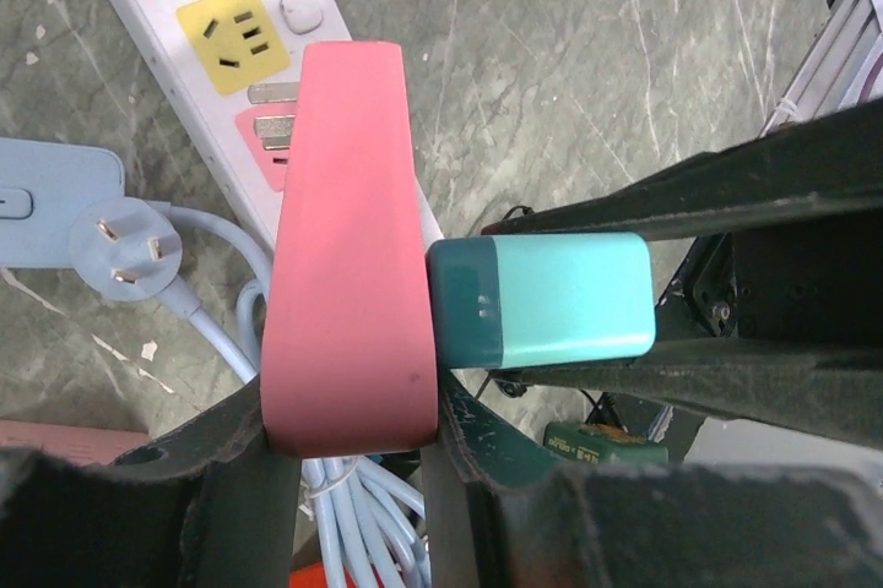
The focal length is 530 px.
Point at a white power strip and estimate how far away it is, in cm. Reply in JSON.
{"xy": [243, 37], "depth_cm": 20.6}
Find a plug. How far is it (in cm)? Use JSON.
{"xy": [124, 239], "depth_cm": 17.8}
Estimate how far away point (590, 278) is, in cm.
10.3
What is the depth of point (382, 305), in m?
0.094
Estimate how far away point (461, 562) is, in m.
0.069
